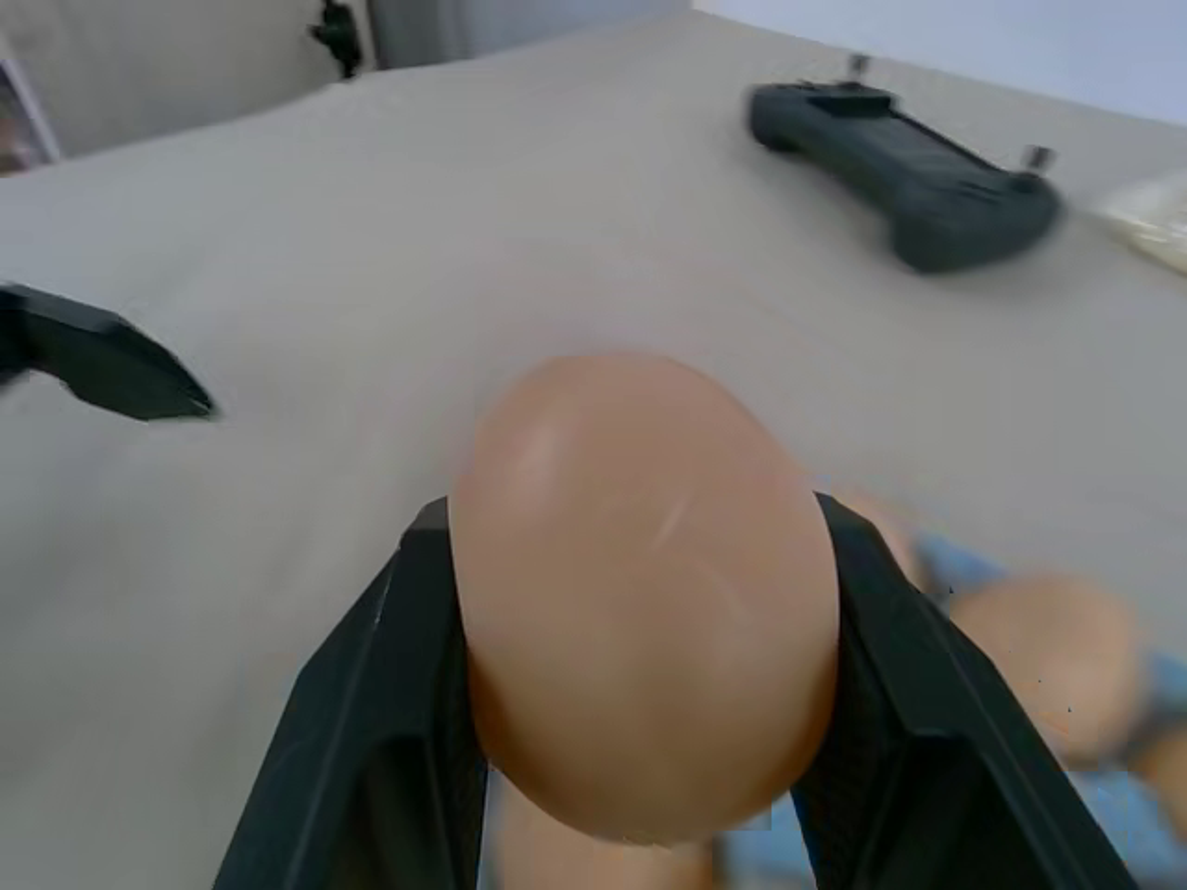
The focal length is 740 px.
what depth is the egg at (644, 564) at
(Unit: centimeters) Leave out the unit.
6
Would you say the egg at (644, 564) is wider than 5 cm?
no
